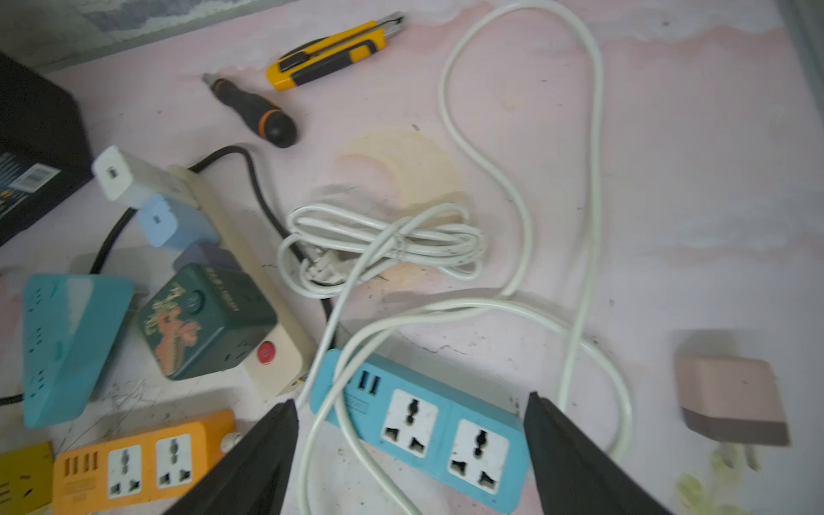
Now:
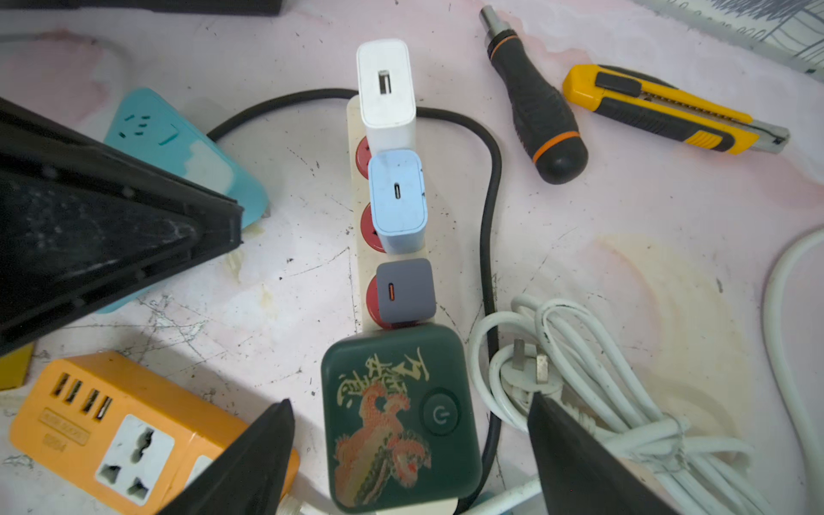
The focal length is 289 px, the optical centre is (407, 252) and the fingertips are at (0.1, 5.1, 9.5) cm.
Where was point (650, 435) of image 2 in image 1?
[378, 241]
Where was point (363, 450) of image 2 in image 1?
[168, 345]
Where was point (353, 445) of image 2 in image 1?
[163, 347]
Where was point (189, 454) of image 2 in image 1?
[151, 445]
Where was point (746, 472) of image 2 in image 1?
[464, 218]
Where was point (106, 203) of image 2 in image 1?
out of view
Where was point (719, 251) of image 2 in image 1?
[407, 108]
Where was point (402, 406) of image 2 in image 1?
[177, 312]
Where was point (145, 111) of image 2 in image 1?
[36, 287]
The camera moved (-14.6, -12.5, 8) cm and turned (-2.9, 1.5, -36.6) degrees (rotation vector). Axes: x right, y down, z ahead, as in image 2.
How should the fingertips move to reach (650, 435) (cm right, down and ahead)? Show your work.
Match in image 1: (378, 241)
Lens distortion: small
With the camera's turn undone = (378, 241) rotated by (2.9, -1.5, 36.6) degrees = (388, 210)
Shift in x = 388 − 650 = -262 px
Pixels from centre = 388 − 407 = -19 px
Depth = (focal length × move right − pixels from centre × move ahead) / shift = (289 × (-14.6) − (-19) × 8) / (-262) = (-4219.4 − (-152)) / (-262) = -4067.4 / (-262) = 15.5 cm
Right of the camera ≈ 13.1 cm
Down from the camera ≈ 9.2 cm
Offset = (right, down, depth) − fingertips = (13.1, 9.2, 15.5) − (0.1, 5.1, 9.5) = (13.0, 4.1, 6.0) cm
Would closing now pinch that exact spot? no
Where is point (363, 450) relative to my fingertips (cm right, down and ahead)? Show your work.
Match in image 1: (168, 345)
Lens distortion: small
With the camera's turn undone = (168, 345) rotated by (2.9, -1.5, 36.6) degrees = (152, 166)
Shift in y = 166 − 450 = -284 px
Pixels from centre = 166 − 252 = -86 px
Depth = (focal length × move down − pixels from centre × move ahead) / shift = (289 × (-12.5) − (-86) × 8) / (-284) = (-3612.5 − (-688)) / (-284) = -2924.5 / (-284) = 10.3 cm
Right of the camera ≈ -1.6 cm
Down from the camera ≈ 6.6 cm
Offset = (right, down, depth) − fingertips = (-1.6, 6.6, 10.3) − (0.1, 5.1, 9.5) = (-1.7, 1.5, 0.8) cm
Would closing now pinch that exact spot? maybe
